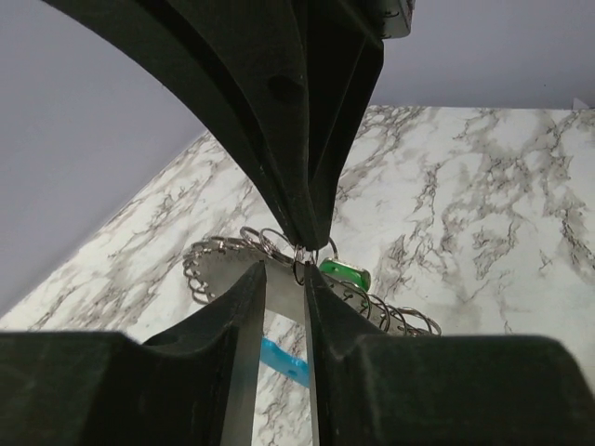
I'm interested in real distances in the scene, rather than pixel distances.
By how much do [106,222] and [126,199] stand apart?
59mm

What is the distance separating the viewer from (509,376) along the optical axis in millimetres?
31

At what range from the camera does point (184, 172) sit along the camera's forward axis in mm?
690

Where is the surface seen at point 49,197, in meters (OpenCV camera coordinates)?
(-0.394, -0.047, 0.567)

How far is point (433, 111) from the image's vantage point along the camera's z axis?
1.999ft

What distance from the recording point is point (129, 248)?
0.571 meters

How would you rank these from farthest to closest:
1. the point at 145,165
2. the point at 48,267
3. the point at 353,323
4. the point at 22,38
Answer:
the point at 145,165, the point at 48,267, the point at 22,38, the point at 353,323

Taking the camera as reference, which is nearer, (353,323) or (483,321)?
(353,323)

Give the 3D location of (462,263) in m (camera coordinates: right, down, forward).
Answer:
(0.176, 0.039, 0.392)

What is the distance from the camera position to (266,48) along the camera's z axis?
73 millimetres

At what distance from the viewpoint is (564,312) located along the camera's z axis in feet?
1.076

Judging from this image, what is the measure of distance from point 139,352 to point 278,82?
66 mm

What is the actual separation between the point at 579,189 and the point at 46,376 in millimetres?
523

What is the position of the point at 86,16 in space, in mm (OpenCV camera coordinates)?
(-42, -42, 72)

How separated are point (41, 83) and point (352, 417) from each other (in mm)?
662

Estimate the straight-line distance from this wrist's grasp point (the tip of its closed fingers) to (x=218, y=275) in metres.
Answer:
0.050

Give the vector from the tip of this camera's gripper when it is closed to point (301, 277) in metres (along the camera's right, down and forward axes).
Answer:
(0.007, 0.003, 0.011)

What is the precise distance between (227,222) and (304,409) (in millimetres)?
302

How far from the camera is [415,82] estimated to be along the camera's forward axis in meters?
0.652

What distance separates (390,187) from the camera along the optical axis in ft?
1.667

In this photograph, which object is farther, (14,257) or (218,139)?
(14,257)

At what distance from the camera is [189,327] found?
83 millimetres

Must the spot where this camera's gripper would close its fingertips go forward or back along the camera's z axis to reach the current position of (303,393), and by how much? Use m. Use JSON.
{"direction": "forward", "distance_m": 0.191}

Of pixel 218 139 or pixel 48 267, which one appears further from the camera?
pixel 48 267

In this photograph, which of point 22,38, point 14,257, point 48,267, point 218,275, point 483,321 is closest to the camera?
point 218,275

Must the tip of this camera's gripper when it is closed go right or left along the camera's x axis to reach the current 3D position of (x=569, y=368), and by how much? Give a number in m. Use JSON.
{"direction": "right", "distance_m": 0.031}

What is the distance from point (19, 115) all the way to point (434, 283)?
1.959 ft
